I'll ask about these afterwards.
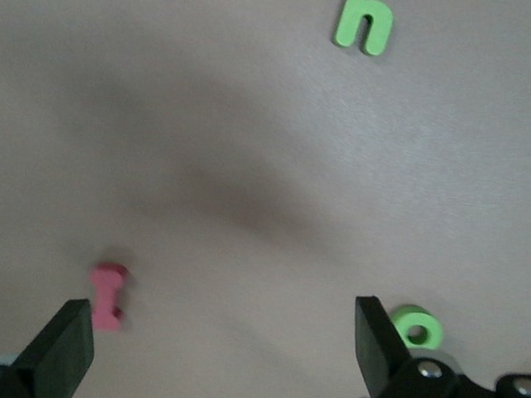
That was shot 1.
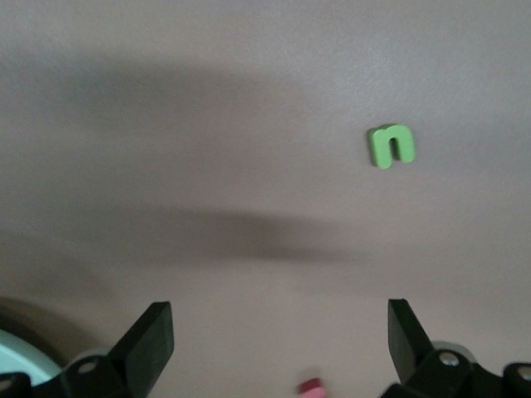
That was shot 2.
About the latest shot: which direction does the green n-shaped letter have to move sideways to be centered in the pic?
left
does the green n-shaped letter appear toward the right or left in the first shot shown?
right
